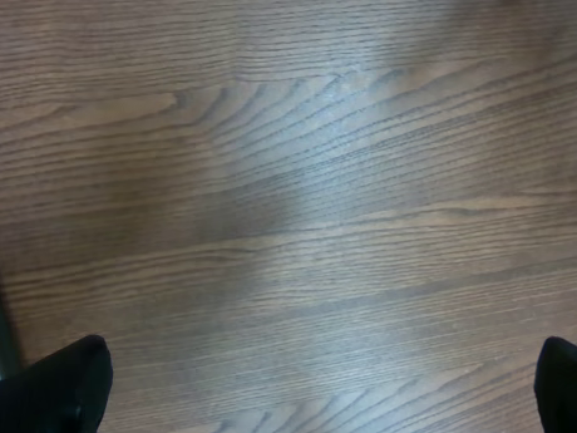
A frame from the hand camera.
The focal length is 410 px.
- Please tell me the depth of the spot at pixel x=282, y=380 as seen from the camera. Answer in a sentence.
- The image puts the spot at pixel x=282, y=380 at a depth of 37.1 cm.
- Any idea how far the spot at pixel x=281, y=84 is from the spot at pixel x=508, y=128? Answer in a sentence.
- The straight-line distance between the spot at pixel x=281, y=84 and the spot at pixel x=508, y=128 is 20.6 cm.
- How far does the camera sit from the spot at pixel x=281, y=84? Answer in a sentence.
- Relative to the camera, the spot at pixel x=281, y=84 sits at a depth of 33.0 cm.
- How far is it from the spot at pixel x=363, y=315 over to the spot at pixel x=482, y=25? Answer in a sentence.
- Taking depth into account, the spot at pixel x=363, y=315 and the spot at pixel x=482, y=25 are 27.4 cm apart.
